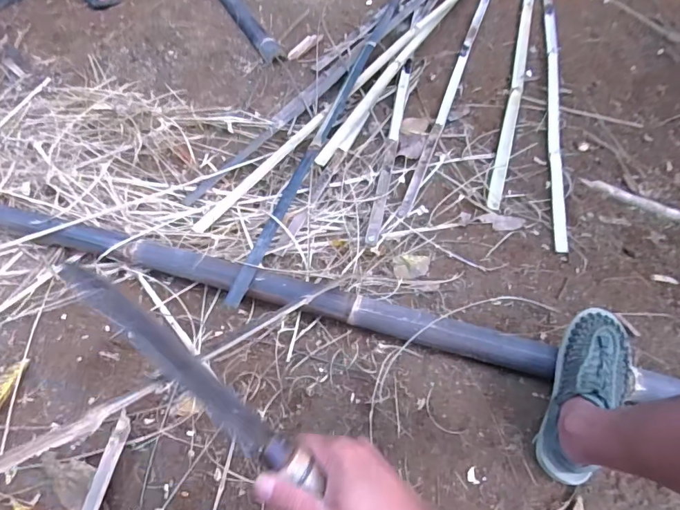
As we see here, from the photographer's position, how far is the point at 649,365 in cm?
87.5

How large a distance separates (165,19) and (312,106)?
795 mm

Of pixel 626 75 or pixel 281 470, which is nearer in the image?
pixel 281 470

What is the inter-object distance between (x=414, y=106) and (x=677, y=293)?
813mm

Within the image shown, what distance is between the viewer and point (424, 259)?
101.2 centimetres

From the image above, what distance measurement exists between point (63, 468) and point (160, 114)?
0.888 metres

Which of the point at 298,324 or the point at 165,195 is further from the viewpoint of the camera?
the point at 165,195

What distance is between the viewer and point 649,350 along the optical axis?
2.976ft

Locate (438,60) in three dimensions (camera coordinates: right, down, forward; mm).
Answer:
(326, -643, 1520)

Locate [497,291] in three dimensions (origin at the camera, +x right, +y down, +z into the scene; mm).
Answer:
(334, 78, 973)

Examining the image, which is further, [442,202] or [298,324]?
[442,202]

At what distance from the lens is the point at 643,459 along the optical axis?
1.673 ft

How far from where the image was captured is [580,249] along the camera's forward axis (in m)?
1.036

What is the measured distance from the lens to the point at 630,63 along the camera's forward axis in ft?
5.133

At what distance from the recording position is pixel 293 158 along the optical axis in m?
1.199

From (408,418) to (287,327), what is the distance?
28.0 centimetres

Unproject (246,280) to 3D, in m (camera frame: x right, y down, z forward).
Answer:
(-0.179, 0.048, 0.879)

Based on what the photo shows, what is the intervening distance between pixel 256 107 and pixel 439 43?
2.281ft

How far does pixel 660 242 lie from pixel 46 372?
1.363 meters

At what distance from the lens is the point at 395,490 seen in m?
0.328

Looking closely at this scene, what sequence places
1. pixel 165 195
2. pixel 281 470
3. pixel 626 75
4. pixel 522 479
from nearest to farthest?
1. pixel 281 470
2. pixel 522 479
3. pixel 165 195
4. pixel 626 75

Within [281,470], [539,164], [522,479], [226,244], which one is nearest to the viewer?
[281,470]

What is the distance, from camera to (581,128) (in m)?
1.352
